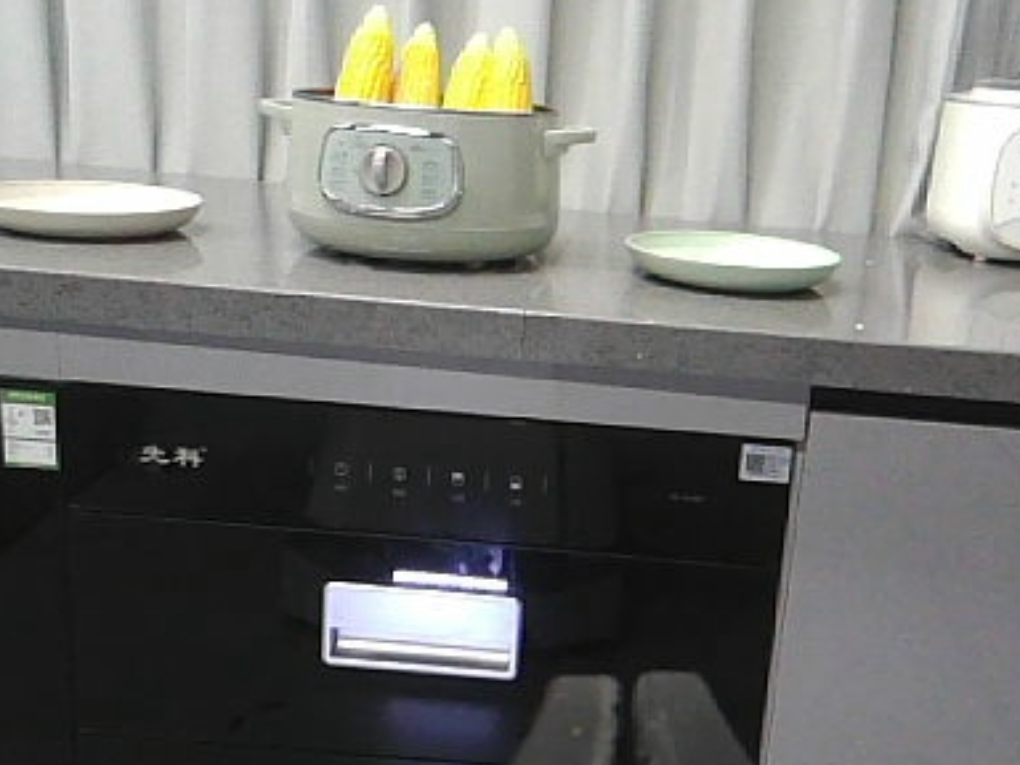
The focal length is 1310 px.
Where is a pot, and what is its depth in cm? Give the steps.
Location: (410, 181)
Endpoints: (291, 170), (556, 189)
Size in the image = sqrt((556 - 291)^2 + (189 - 170)^2) = 266 px
Actual size ≈ 24.2 cm
Depth = focal length * actual size / size in the image = 1310 * 24.2 / 266 = 119.2 cm
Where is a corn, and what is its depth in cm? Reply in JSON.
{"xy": [370, 59], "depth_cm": 126.1}
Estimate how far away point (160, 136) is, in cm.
164.3
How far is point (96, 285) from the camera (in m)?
1.016
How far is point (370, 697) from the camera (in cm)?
114.4
